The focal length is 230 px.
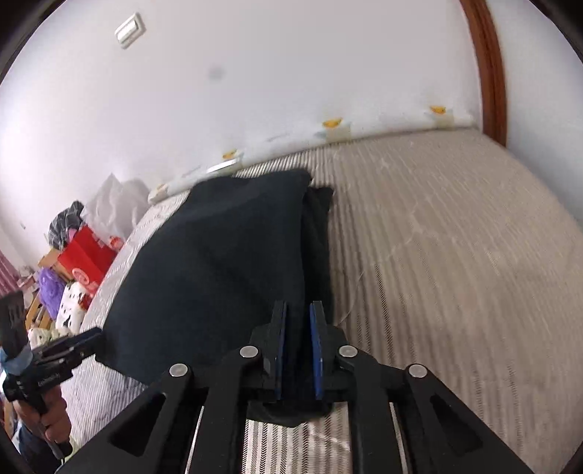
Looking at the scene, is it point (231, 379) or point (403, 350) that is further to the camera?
point (403, 350)

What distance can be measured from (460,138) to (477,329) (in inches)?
16.53

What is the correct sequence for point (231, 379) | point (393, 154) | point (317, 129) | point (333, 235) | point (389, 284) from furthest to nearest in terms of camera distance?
point (317, 129) → point (393, 154) → point (333, 235) → point (389, 284) → point (231, 379)

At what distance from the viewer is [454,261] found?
17.6cm

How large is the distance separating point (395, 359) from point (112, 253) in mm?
917

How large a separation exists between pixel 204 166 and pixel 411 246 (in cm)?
54.2

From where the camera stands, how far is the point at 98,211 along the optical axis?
53.2 centimetres

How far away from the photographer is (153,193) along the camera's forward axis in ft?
2.015

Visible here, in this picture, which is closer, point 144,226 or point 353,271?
point 353,271

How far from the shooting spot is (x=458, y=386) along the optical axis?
10.4 centimetres

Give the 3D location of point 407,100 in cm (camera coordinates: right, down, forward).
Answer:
(24.9, -30.2, 39.0)

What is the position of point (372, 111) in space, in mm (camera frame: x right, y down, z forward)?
(175, -277, 429)

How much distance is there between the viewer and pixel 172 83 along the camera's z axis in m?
0.403

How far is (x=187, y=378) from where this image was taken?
0.061m

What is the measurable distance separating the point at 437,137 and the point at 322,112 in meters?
0.255

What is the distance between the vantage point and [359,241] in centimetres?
23.4

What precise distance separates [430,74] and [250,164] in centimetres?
47.5

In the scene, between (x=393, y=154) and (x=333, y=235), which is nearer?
(x=333, y=235)

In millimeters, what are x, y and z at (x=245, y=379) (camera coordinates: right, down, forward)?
(-16, 47, 66)

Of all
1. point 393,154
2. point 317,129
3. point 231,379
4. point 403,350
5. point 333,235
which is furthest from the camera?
point 317,129

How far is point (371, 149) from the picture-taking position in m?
0.393

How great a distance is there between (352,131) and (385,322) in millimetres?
416

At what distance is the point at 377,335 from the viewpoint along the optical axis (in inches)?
6.13
